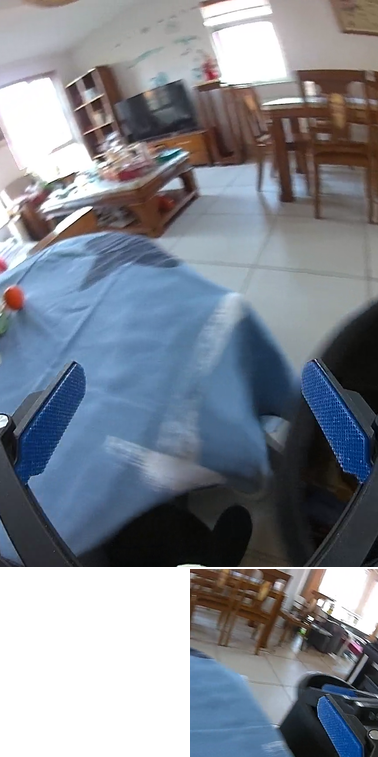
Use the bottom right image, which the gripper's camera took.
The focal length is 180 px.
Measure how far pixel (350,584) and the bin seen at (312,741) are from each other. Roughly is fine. around 4.8m
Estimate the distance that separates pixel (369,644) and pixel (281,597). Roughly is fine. around 1.1m
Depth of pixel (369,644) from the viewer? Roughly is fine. around 1.9m
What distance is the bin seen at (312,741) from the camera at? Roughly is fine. around 0.3m
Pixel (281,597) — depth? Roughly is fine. around 2.0m
